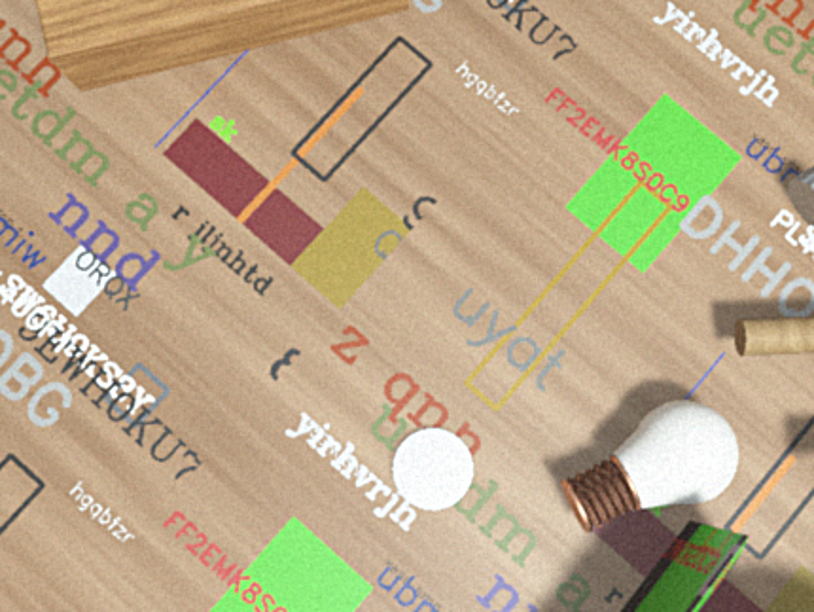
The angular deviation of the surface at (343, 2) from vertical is 0°.
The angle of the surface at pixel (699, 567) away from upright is 0°.
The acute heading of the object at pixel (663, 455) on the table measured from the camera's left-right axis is 25°.
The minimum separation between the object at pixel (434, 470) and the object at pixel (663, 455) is 2.7 centimeters.
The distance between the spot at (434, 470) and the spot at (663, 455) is 6.7 centimeters.
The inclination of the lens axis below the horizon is 82°.
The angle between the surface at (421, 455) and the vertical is 90°.
